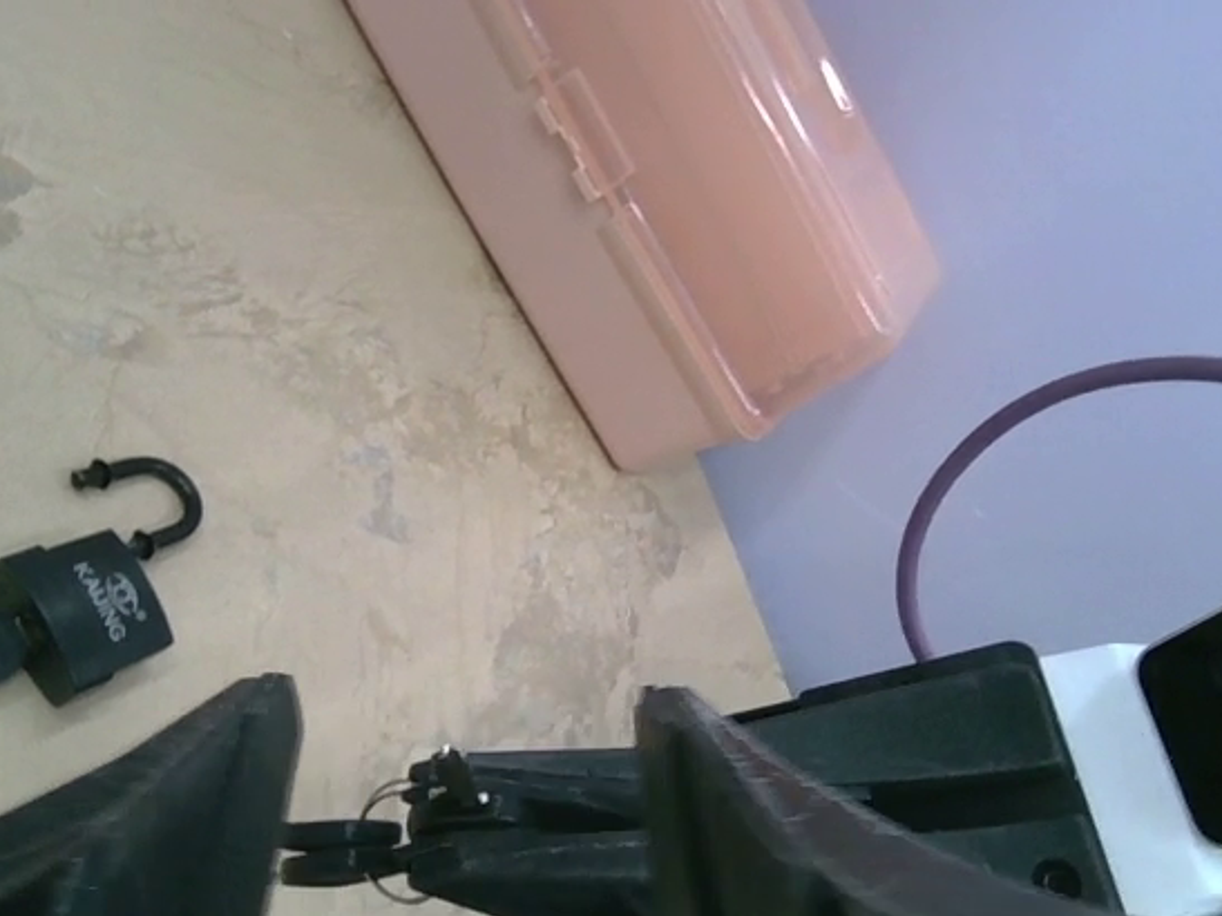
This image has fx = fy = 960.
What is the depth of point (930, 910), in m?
0.065
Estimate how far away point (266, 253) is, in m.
0.511
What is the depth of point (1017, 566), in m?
0.698
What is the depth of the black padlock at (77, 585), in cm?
34.4
